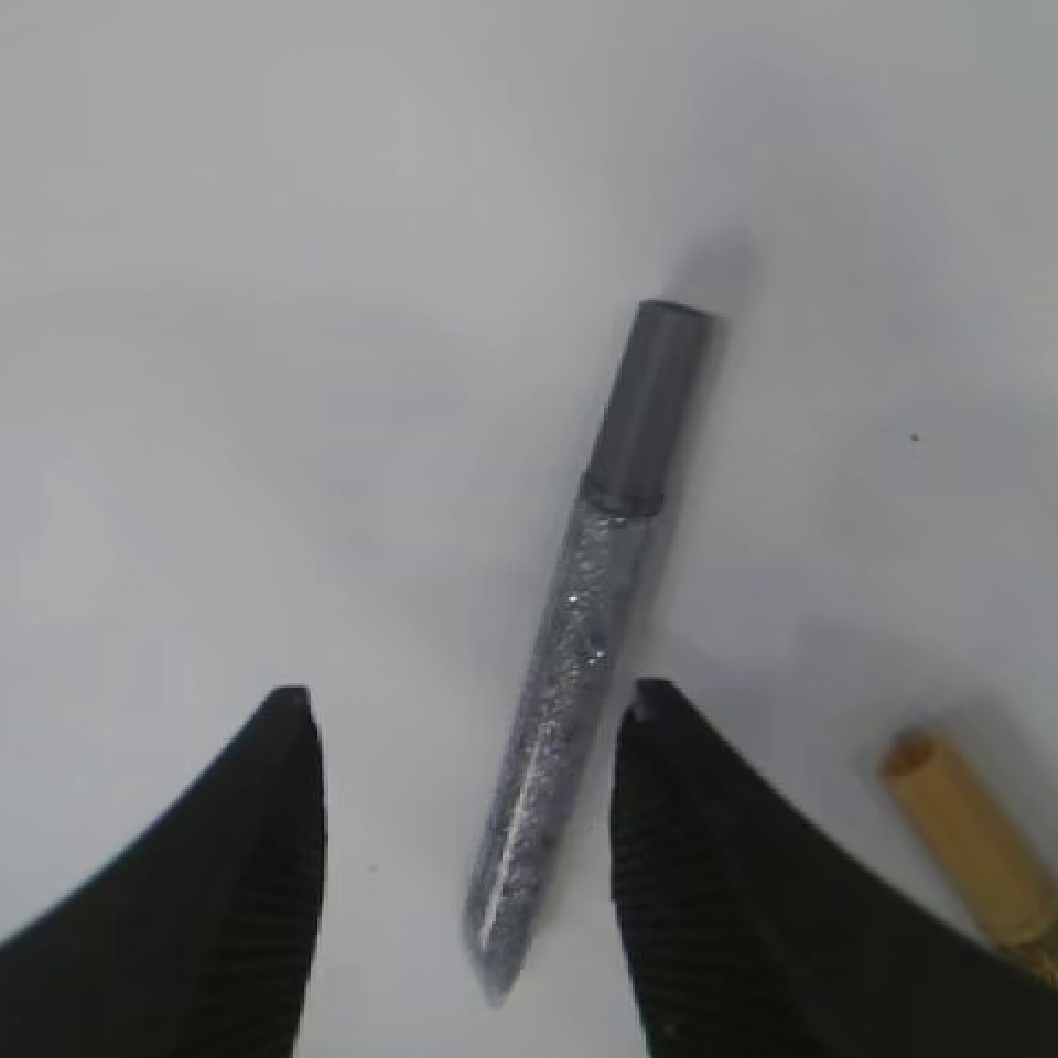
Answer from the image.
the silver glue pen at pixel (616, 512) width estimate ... 1.3 centimetres
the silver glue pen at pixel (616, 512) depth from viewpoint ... 16.2 centimetres
